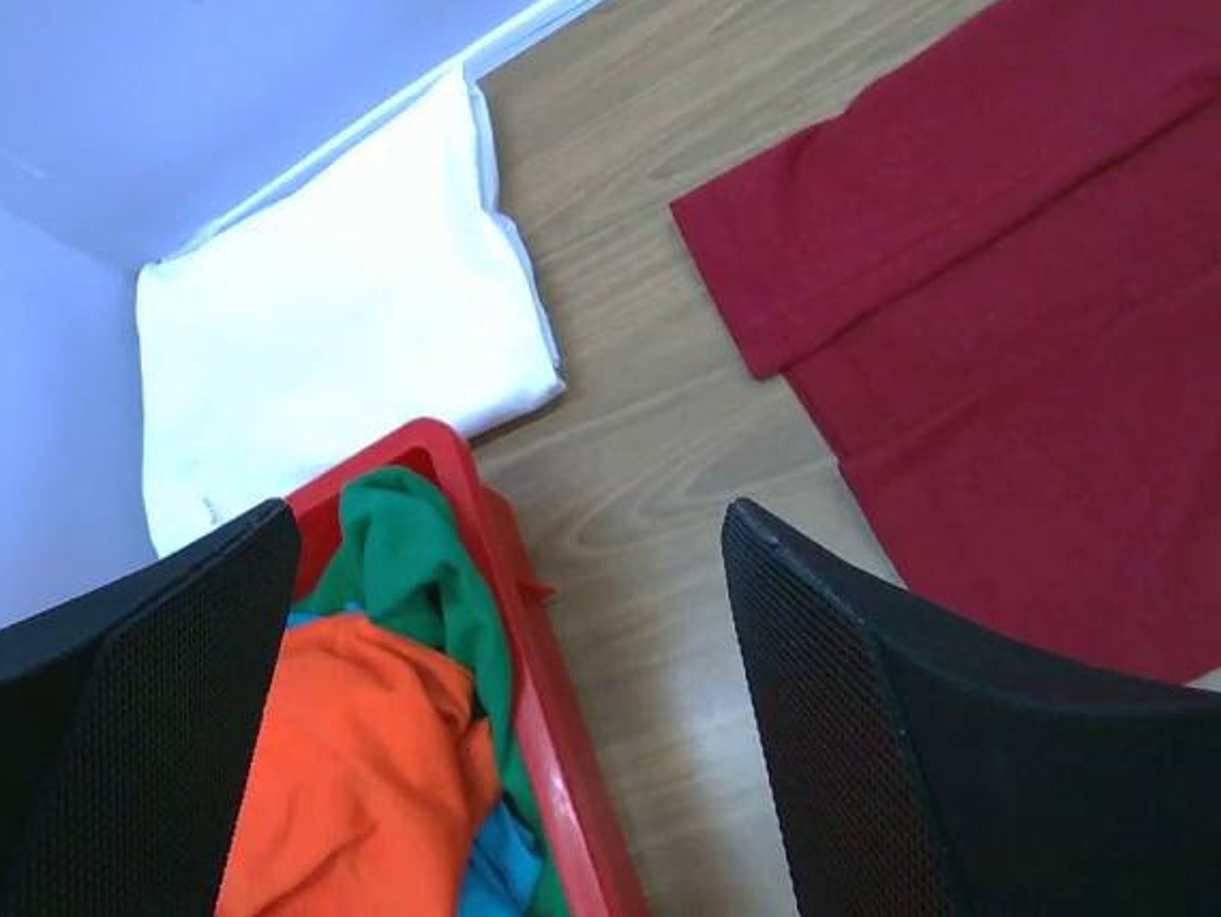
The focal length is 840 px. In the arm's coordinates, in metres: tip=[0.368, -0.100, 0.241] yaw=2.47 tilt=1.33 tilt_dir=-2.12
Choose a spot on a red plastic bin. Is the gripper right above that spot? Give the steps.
Red plastic bin: pixel (590, 853)
Spot straight below the gripper: (777, 669)
Offset right in the image ≈ -0.052 m
Offset up in the image ≈ -0.063 m
Image right, in the arm's axes = (cos(yaw), sin(yaw)) = (cos(2.47), sin(2.47)) = (-0.783, 0.622)
Image up, in the arm's axes = (-sin(yaw), cos(yaw)) = (-0.622, -0.783)
Move = offset right × image right + offset up × image up = -0.052 × (-0.783, 0.622) + (-0.063) × (-0.622, -0.783) = (0.080, 0.017) m
Target = tip + move = (0.368, -0.100) + (0.080, 0.017) = (0.448, -0.083) m
Length of the move = √(0.080² + 0.017²) = 0.082 m
Lined up (within 0.02 m)? 0.082 ≥ 0.02, so no
